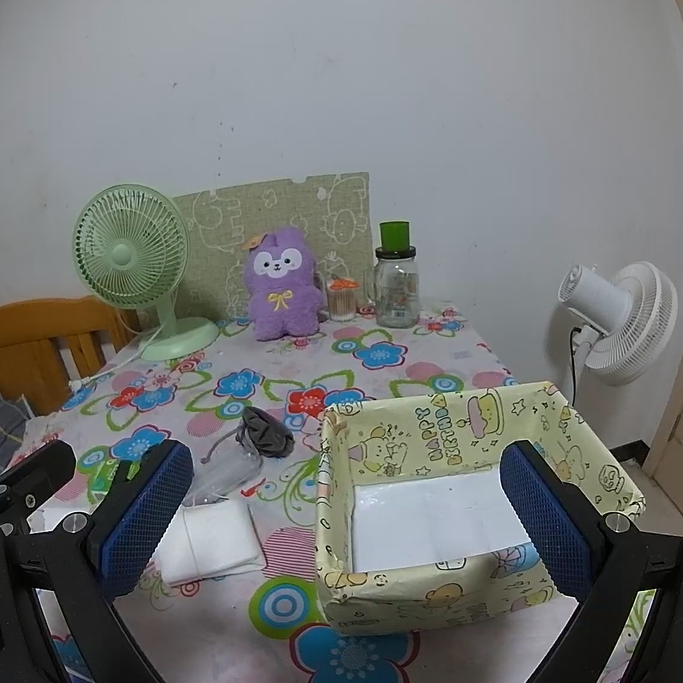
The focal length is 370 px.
Q1. Suppose the robot is aiming for the green lid but is positioned above the purple plush toy by mistake. To fix this, should it move left or right?
A1. right

Q2. If something struck the yellow box at pixel [450, 434] on its left as seen in the photo, would the yellow box at pixel [450, 434] move toward the edge or the middle of the frame?
A2. the edge

Q3. For the part of the yellow box at pixel [450, 434] to be deleted by the crop, which half of the frame should be trimmed off, left or right?
A3. right

